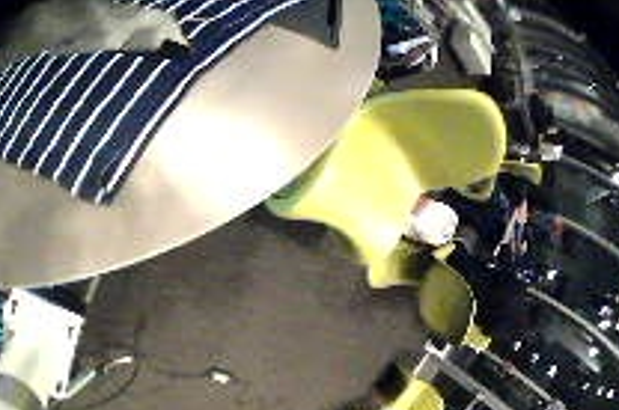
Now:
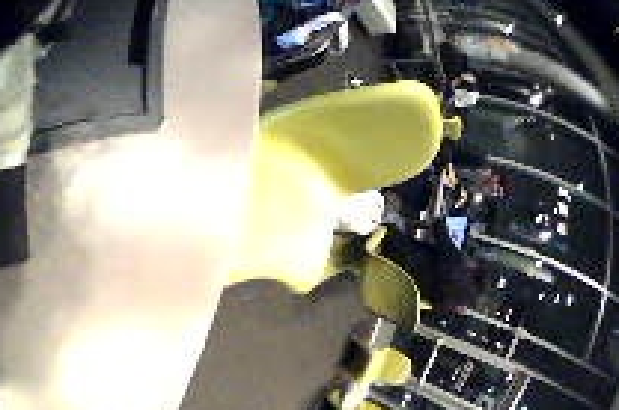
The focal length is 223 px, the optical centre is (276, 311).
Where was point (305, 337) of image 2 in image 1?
[351, 336]
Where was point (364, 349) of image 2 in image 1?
[403, 377]
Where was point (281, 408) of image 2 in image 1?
[305, 400]
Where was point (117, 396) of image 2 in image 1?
[265, 140]
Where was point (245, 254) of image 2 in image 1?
[334, 195]
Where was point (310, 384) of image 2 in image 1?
[340, 391]
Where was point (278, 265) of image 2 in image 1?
[355, 220]
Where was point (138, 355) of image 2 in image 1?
[289, 127]
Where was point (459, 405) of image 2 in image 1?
out of view
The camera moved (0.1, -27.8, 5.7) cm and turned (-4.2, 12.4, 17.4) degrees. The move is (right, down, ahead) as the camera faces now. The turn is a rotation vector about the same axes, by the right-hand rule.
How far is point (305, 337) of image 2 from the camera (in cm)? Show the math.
Same point in image 1: (351, 336)
Lens distortion: small
Without the rotation = (351, 336) rotated by (4.2, -12.4, -17.4) degrees = (302, 304)
Disparity in y = 304 - 337 = -33 px
Pixels from centre = 304 - 311 = -7 px
Depth = (focal length · move down - pixels from centre · move ahead) / disparity = (223 · (-27.8) - (-7) · 5.7) / (-33) = (-6199.4 - (-39.9)) / (-33) = -6159.5 / (-33) = 186.7 cm
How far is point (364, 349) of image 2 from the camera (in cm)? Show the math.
Same point in image 1: (403, 377)
Lens distortion: too large to triangulate
Depth ≈ 249.6 cm
